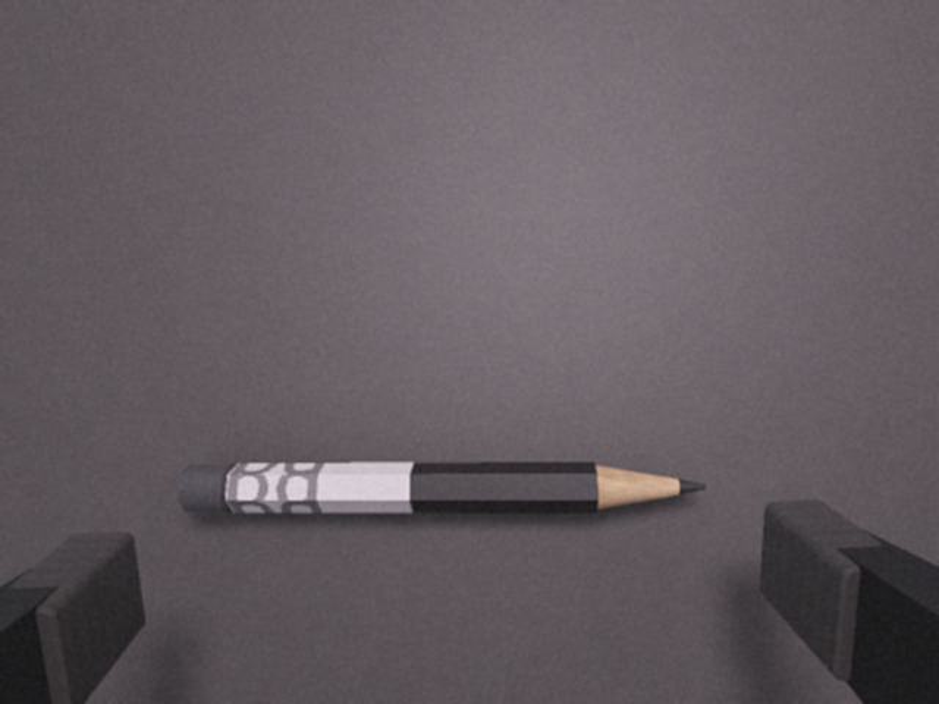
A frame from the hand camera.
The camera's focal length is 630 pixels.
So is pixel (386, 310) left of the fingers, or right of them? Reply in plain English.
In this image, pixel (386, 310) sits on the gripper's left.
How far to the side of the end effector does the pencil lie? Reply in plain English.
The TCP must translate sideways to align with the pencil, by 0.7 centimetres to the left.
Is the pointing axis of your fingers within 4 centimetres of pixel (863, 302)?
no
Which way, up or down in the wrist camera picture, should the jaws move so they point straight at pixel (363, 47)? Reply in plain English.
To point straight at pixel (363, 47), the robot's hand shifts in its camera picture up.
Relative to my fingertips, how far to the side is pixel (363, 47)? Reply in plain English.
Measured left/right from the fingertips, pixel (363, 47) sits 2.1 centimetres to the left.
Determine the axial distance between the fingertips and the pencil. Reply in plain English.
The approach depth from the fingertips to the pencil is about 2.2 centimetres.
